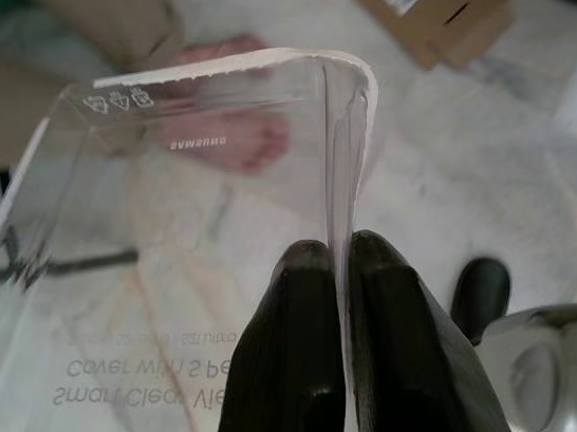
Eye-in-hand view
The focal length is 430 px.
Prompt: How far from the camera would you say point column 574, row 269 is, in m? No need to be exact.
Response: The camera is 0.58 meters from point column 574, row 269.

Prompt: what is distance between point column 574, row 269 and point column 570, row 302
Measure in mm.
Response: Roughly 46 millimeters in a straight line.

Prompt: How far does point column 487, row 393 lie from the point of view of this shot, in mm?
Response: Around 60 millimeters.

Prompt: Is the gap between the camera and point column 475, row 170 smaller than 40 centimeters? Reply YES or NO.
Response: NO.

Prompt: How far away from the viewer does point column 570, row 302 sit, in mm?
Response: About 579 millimeters from the camera.

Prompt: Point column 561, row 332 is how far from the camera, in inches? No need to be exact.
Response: 10 inches from the camera.

